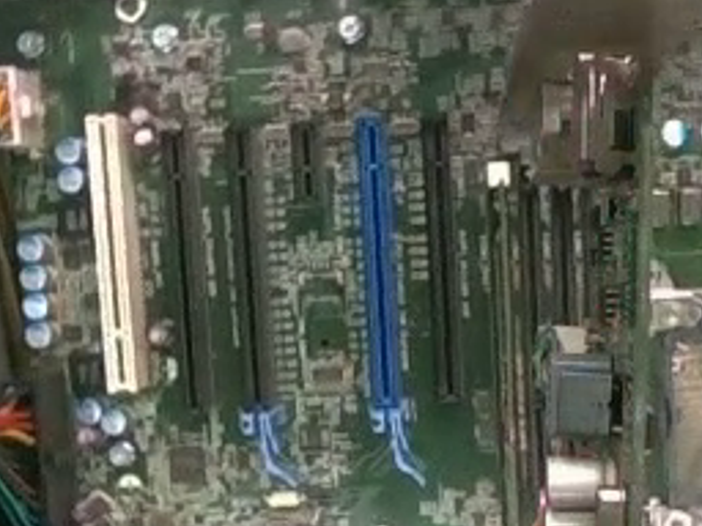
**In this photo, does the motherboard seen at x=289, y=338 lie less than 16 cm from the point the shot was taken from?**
No.

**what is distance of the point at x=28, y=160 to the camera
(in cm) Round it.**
About 37 cm.

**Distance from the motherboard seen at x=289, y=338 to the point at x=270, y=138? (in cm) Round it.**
About 6 cm.

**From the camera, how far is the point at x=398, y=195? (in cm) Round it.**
About 35 cm.

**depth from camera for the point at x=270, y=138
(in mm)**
About 359 mm.

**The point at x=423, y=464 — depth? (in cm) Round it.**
About 35 cm.

